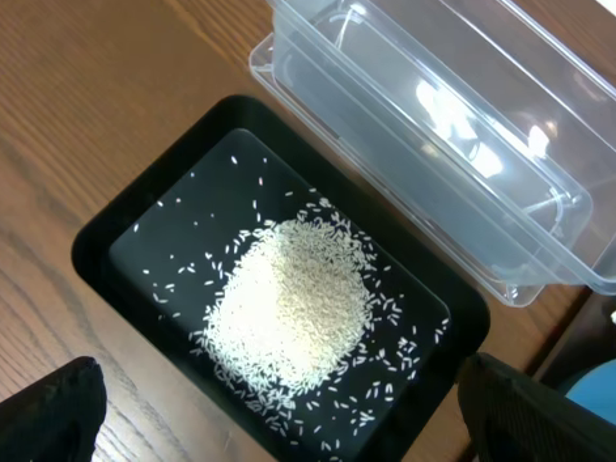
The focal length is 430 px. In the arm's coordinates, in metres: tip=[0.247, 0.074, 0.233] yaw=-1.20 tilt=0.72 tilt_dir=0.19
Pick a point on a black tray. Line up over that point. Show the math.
Black tray: pixel (187, 228)
Where the gripper would land: (231, 347)
Gap right in the image ≈ -0.038 m
Gap up in the image ≈ 0.093 m
Image right, in the arm's axes = (cos(yaw), sin(yaw)) = (cos(-1.20), sin(-1.20)) = (0.362, -0.932)
Image up, in the arm's axes = (-sin(yaw), cos(yaw)) = (0.932, 0.362)
Move = gap right * image right + gap up * image up = -0.038 * (0.362, -0.932) + 0.093 * (0.932, 0.362) = (0.073, 0.069) m
New position = tip + move = (0.247, 0.074) + (0.073, 0.069) = (0.320, 0.143) m
Length of the move = sqrt(0.073^2 + 0.069^2) = 0.100 m
Lined up already (within 0.02 m)? 0.100 >= 0.02, so no
